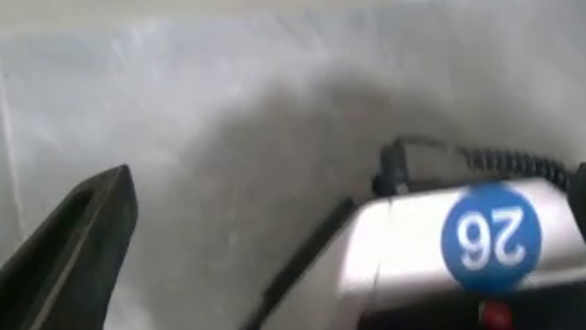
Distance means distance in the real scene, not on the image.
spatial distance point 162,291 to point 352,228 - 333 mm
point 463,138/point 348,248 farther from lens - point 463,138
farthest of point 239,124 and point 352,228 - point 239,124
